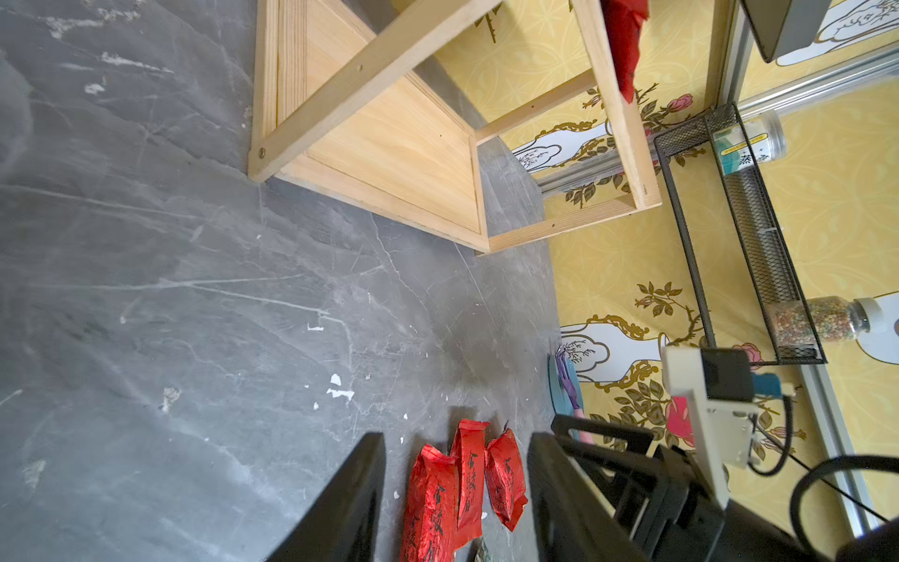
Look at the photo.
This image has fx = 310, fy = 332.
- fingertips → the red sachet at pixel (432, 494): 8.0 inches
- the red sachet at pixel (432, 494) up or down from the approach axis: down
